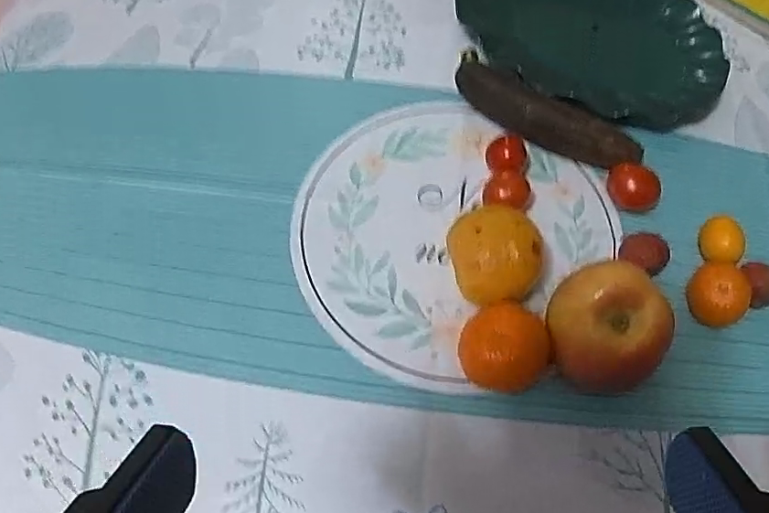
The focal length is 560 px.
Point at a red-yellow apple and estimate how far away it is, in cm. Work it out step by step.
Position in the image: (612, 323)
Opposite edges: (596, 262), (626, 390)
Size in the image = sqrt((626 - 596)^2 + (390 - 262)^2) = 131 px
Real size: about 6.6 cm
Distance = focal length * real size / size in the image = 560 * 6.6 / 131 = 28.2 cm
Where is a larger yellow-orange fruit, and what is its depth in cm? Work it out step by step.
Position in the image: (496, 244)
Opposite edges: (482, 205), (511, 301)
Size in the image = sqrt((511 - 482)^2 + (301 - 205)^2) = 100 px
Real size: about 5.2 cm
Distance = focal length * real size / size in the image = 560 * 5.2 / 100 = 29.1 cm
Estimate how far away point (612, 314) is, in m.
0.264
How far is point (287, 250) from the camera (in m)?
0.325
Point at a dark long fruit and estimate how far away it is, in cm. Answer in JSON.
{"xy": [566, 129], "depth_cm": 35.2}
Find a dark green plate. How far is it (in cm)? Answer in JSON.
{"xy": [592, 30], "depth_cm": 43.8}
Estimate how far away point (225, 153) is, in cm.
35.6
